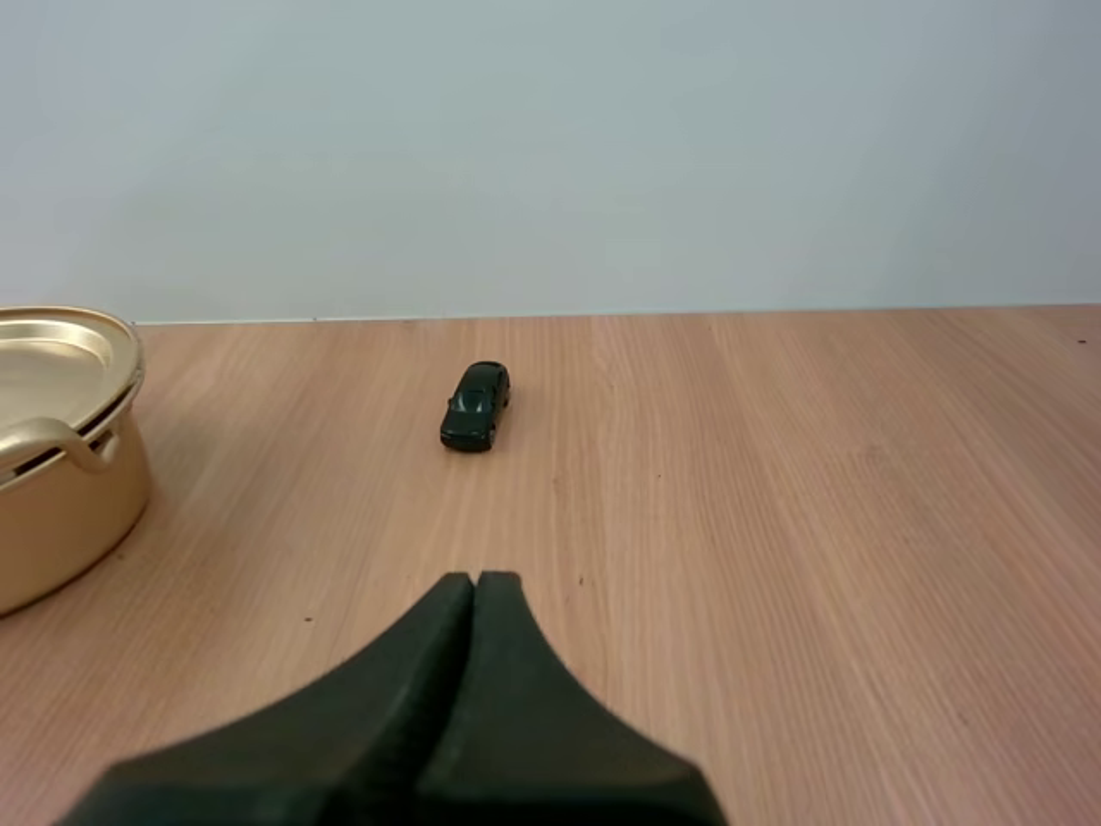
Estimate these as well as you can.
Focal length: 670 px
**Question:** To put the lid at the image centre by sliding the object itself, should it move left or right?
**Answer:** right

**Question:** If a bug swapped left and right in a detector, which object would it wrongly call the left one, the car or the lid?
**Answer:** the car

